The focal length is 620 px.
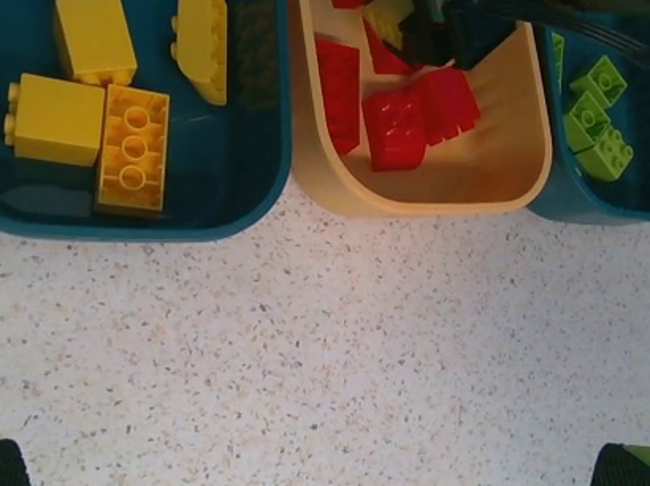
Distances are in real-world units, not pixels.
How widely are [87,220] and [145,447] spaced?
0.120 meters

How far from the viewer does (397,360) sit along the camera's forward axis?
0.386 meters

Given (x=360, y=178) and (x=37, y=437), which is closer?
(x=37, y=437)

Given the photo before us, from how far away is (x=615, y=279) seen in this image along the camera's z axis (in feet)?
1.604

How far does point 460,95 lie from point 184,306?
222 millimetres

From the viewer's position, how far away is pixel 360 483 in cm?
35.9

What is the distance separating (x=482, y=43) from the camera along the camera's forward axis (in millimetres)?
305

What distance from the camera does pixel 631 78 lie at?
0.524 meters

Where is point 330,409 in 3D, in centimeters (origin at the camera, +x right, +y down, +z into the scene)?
(0.3, 9.7, 35.9)

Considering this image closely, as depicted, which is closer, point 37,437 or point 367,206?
point 37,437

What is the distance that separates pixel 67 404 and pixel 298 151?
180 millimetres

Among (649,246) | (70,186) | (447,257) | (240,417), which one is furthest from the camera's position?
(649,246)

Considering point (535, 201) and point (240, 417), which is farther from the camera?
point (535, 201)

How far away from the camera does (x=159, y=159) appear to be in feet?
1.043

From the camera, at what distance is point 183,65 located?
327 mm

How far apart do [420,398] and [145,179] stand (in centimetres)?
21.4

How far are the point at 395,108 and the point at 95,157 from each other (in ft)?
0.614

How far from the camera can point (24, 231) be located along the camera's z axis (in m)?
0.243

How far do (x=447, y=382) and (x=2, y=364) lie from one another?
0.856 ft

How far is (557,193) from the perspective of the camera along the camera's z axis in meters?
0.414

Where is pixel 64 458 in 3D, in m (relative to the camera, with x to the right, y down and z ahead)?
(-0.126, 0.104, 0.291)

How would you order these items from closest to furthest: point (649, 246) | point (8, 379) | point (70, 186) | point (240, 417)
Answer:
point (8, 379), point (70, 186), point (240, 417), point (649, 246)

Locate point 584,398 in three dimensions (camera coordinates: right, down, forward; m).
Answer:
(0.187, 0.112, 0.450)
